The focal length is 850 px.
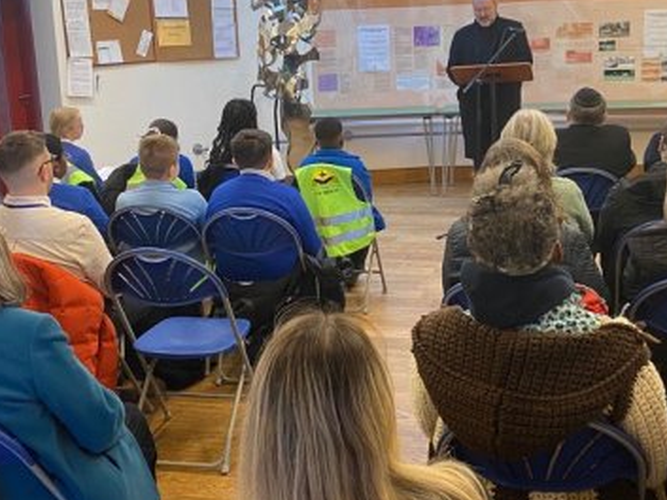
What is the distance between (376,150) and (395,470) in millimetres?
7859

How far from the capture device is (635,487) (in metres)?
1.90

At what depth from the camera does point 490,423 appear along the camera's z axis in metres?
1.73

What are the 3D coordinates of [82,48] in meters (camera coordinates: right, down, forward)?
(-2.29, -1.85, 7.79)

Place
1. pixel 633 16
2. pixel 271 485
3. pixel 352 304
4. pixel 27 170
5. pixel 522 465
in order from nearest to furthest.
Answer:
pixel 271 485 < pixel 522 465 < pixel 27 170 < pixel 352 304 < pixel 633 16

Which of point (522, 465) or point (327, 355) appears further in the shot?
point (522, 465)

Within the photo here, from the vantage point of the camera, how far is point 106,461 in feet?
7.33

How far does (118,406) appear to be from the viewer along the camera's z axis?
2239 mm

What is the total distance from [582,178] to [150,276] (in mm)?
2317

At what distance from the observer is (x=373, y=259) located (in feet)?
19.9

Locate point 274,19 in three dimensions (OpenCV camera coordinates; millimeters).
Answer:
(-521, -2058, 7489)

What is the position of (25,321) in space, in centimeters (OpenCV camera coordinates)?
(-70, 16, 198)

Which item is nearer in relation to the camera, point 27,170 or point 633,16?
point 27,170

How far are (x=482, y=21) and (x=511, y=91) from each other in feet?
2.06

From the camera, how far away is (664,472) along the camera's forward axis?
1867mm

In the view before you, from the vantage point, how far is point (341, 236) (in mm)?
4687

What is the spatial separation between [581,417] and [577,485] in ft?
0.86

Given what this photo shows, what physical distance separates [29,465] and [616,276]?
7.37 feet

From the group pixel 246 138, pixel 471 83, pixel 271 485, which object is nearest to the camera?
pixel 271 485

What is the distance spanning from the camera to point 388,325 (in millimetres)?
4709

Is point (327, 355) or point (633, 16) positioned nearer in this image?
point (327, 355)

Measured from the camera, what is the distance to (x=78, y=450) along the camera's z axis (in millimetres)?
2154

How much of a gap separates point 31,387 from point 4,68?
21.8 ft
